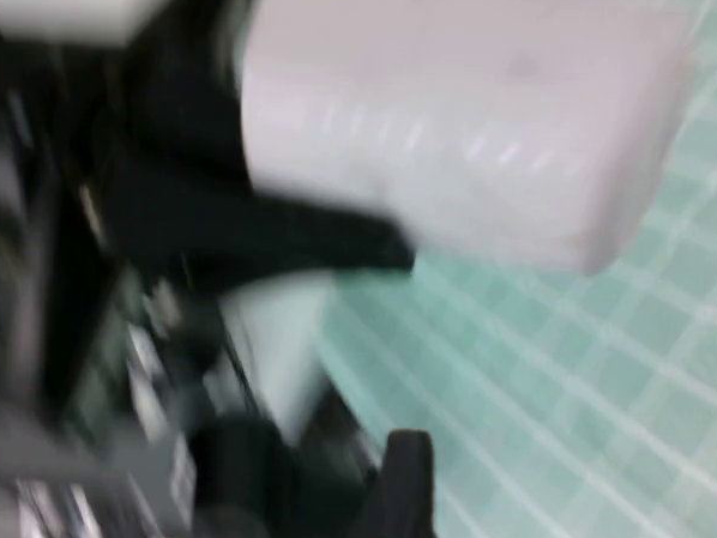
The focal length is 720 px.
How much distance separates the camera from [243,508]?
1.525 ft

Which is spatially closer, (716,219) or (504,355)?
(716,219)

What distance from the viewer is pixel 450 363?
58.2cm

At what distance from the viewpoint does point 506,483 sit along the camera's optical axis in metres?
0.095

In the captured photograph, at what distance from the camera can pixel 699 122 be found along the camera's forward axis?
1.646 feet

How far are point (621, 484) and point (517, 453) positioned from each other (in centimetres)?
8.2

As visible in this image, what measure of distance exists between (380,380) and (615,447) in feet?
0.803

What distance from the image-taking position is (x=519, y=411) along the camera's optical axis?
507mm

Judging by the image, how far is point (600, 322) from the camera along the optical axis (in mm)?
485

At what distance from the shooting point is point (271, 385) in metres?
0.787

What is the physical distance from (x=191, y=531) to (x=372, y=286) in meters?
0.318

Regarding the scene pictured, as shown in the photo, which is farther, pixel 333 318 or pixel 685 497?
pixel 333 318

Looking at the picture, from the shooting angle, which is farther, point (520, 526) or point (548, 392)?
point (548, 392)

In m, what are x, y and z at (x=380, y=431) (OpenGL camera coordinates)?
(0.019, -0.139, -0.614)

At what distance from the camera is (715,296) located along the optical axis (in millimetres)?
433

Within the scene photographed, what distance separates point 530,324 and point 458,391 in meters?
0.079

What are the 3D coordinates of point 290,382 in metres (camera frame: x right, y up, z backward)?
(-0.071, -0.120, -0.759)
